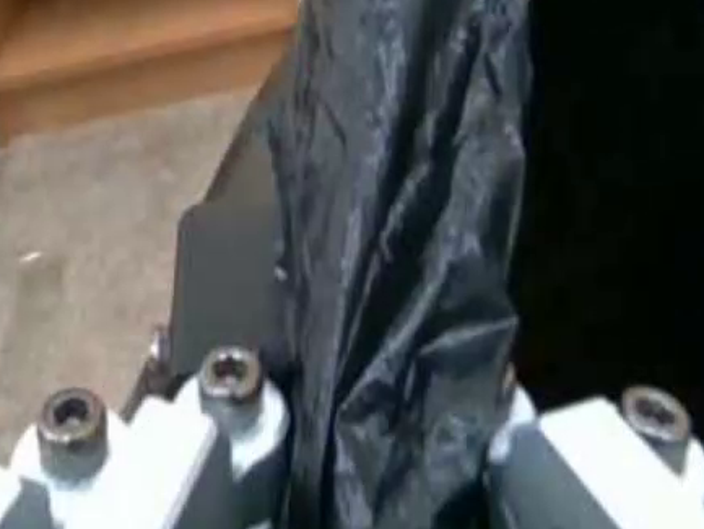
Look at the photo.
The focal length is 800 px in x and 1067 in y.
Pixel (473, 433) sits 100 millimeters from the camera.
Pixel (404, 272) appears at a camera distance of 104 millimeters.
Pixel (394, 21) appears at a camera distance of 108 millimeters.
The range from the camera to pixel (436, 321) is 103 millimeters.
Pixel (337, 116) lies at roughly 109 millimeters from the camera.
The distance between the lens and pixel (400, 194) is 105 millimeters.
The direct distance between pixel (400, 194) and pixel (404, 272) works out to 8 millimeters.
